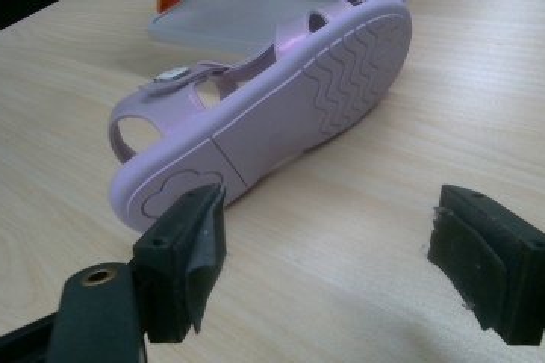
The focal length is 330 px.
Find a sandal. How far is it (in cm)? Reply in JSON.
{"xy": [320, 76], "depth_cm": 15.2}
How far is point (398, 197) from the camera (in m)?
0.165
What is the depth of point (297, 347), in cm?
13.0
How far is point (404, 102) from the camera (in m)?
0.209
